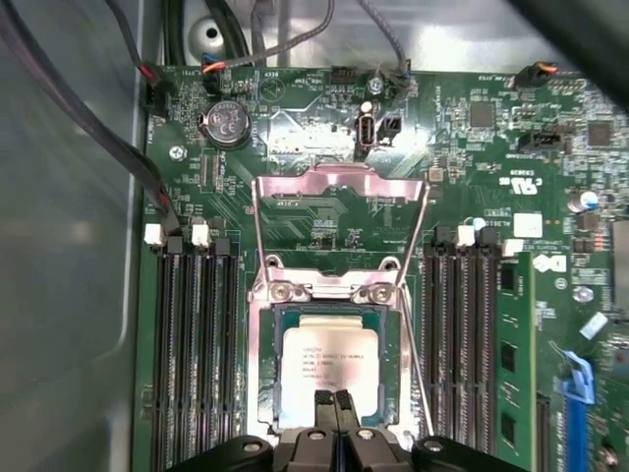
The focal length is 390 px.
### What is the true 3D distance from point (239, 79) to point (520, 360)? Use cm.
17.9 centimetres

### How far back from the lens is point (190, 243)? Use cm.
17.8 centimetres

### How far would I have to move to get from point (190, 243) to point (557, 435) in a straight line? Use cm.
19.2 centimetres

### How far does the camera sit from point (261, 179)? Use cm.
13.1 centimetres

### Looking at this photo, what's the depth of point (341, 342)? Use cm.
17.4 centimetres

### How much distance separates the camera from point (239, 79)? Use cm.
18.9 centimetres

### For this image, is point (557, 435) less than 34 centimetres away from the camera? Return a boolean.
true

